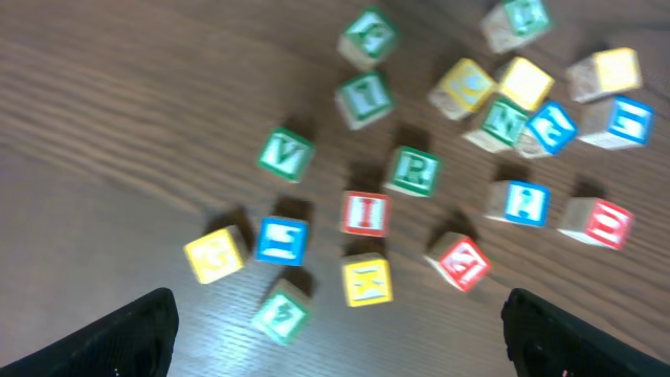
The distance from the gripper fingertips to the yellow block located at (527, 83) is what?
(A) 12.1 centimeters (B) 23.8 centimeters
B

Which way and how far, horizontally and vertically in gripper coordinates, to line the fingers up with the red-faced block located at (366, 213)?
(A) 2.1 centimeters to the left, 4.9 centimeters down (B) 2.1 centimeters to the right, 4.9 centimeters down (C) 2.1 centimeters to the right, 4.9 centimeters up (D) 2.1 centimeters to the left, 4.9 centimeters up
B

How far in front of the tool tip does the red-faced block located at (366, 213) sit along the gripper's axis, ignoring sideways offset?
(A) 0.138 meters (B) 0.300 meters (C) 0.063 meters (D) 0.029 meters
A

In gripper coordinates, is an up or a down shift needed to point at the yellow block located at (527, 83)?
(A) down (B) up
B

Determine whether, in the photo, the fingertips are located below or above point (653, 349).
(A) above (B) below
A

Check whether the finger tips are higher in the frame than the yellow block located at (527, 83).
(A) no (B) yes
A

